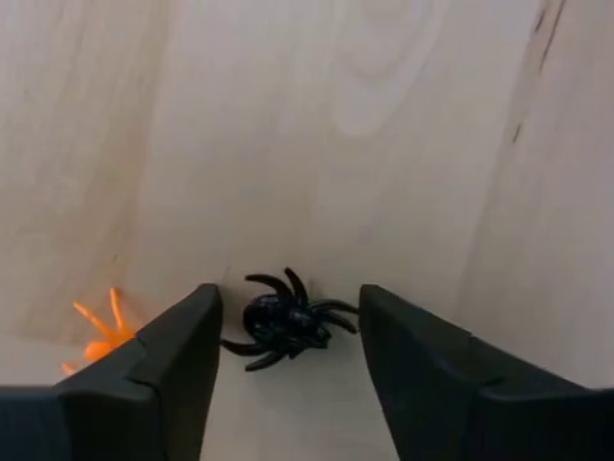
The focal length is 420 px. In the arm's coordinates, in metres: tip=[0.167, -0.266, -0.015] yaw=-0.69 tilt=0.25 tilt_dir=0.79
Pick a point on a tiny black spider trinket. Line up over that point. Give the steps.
Tiny black spider trinket: at (285, 324)
Going straight down, the gripper lands at: (296, 306)
Offset right in the picture ≈ -0.003 m
Offset up in the picture ≈ -0.005 m
Picture right, in the arm's axes = (cos(yaw), sin(yaw)) = (cos(-0.69), sin(-0.69)) = (0.771, -0.637)
Picture up, in the arm's axes = (-sin(yaw), cos(yaw)) = (0.637, 0.771)
Move = offset right × picture right + offset up × picture up = -0.003 × (0.771, -0.637) + (-0.005) × (0.637, 0.771) = (-0.005, -0.002) m
New position = tip + move = (0.167, -0.266) + (-0.005, -0.002) = (0.162, -0.268) m
Length of the move = √((-0.005)² + (-0.002)²) = 0.005 m
Lined up before moving (within 0.02 m)? 0.005 < 0.02, so yes
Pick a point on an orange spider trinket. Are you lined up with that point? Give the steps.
Orange spider trinket: at (100, 338)
Going straight down, the gripper lands at: (296, 306)
Offset right in the picture ≈ -0.052 m
Offset up in the picture ≈ -0.008 m
Picture right, in the arm's axes = (cos(yaw), sin(yaw)) = (cos(-0.69), sin(-0.69)) = (0.771, -0.637)
Picture up, in the arm's axes = (-sin(yaw), cos(yaw)) = (0.637, 0.771)
Move = offset right × picture right + offset up × picture up = -0.052 × (0.771, -0.637) + (-0.008) × (0.637, 0.771) = (-0.045, 0.027) m
New position = tip + move = (0.167, -0.266) + (-0.045, 0.027) = (0.122, -0.239) m
Length of the move = √((-0.045)² + 0.027²) = 0.052 m
Lined up (within 0.02 m)? 0.052 ≥ 0.02, so no
